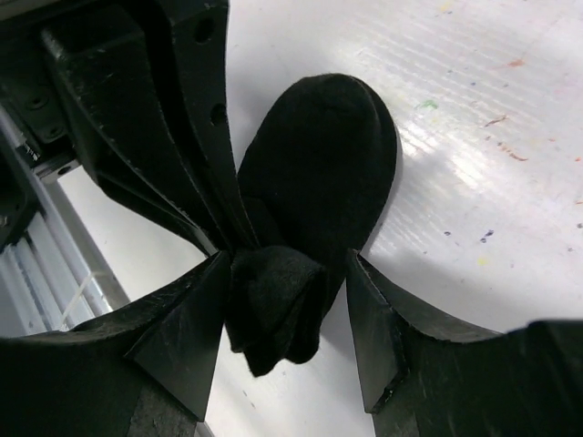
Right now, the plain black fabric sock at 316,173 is 6 cm from the gripper tips.
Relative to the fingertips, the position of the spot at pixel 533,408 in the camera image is lower.
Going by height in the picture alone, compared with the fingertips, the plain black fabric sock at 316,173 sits higher.
